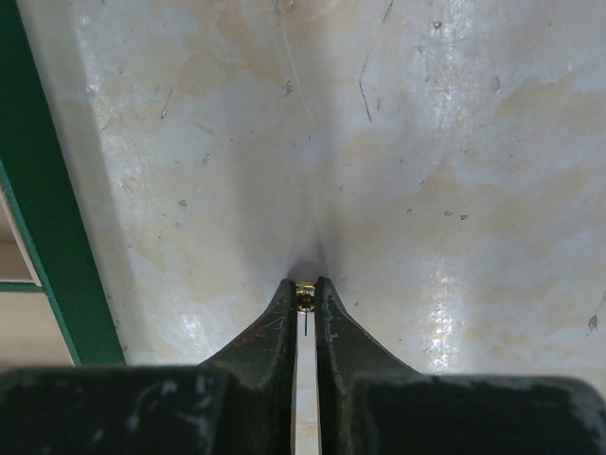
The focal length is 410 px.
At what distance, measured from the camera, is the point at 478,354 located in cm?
16.5

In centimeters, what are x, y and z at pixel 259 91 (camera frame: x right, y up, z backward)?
(-1.2, 3.8, -11.5)

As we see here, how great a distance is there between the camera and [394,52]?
10.7 cm

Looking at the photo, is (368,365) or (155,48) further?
(155,48)

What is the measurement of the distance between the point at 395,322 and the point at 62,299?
11.6 centimetres

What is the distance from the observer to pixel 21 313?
16.4cm

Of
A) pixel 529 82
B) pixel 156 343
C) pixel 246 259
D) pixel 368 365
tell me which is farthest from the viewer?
pixel 156 343

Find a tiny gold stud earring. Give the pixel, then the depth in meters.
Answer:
[305,298], 0.121 meters

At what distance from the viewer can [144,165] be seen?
128 mm

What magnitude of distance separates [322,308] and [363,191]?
0.133ft

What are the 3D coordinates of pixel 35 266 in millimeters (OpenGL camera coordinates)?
(-77, -11, -121)

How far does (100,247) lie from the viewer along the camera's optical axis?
0.146 m

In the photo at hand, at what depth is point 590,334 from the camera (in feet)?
0.513

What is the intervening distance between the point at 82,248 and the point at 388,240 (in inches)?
4.08

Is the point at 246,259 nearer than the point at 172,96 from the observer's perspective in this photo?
No

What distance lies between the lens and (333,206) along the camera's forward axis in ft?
0.434

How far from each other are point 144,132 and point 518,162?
0.112 metres

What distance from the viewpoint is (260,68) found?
111 mm
